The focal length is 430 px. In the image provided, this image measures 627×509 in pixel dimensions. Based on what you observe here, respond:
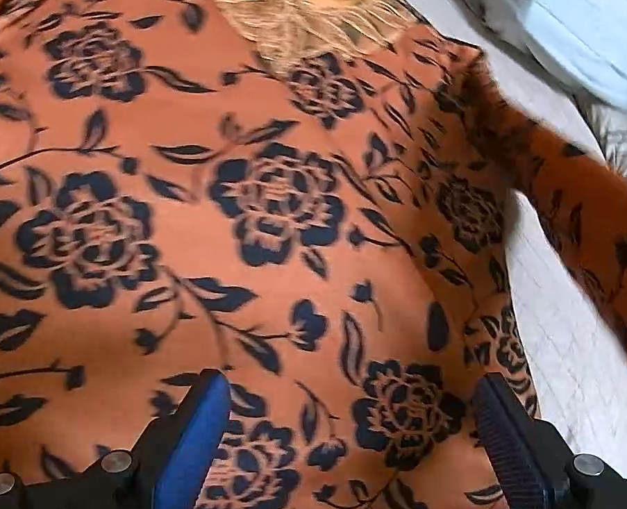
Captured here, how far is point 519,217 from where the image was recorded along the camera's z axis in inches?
15.03

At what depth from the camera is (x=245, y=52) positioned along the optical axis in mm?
278

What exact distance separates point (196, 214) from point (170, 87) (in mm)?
88

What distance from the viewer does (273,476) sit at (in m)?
0.190

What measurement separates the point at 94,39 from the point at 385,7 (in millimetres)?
267

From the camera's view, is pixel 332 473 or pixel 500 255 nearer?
pixel 332 473

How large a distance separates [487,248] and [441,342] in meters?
0.100

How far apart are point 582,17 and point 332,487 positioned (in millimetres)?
631

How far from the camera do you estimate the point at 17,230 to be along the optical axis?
0.545ft

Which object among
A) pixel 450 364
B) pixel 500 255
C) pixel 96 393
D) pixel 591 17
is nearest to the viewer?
pixel 96 393

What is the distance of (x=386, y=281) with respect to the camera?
10.37 inches

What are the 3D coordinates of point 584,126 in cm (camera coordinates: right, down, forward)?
(43.7, -21.8, 57.5)

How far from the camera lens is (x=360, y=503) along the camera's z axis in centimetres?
20.8

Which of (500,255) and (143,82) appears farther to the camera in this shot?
(500,255)

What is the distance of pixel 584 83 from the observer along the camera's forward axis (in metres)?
0.504

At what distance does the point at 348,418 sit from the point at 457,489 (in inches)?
3.85

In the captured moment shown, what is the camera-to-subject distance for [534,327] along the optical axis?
33.8cm

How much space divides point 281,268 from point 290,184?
5.5 centimetres

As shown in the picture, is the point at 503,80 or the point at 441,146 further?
the point at 503,80

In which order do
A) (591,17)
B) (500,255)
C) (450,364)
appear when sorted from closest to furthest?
1. (450,364)
2. (500,255)
3. (591,17)

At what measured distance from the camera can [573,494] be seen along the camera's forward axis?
0.201 ft

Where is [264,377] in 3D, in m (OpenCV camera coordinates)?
(-0.025, 0.060, 0.202)

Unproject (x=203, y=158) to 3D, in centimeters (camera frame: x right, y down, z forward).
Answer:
(-6.3, -5.4, 23.3)
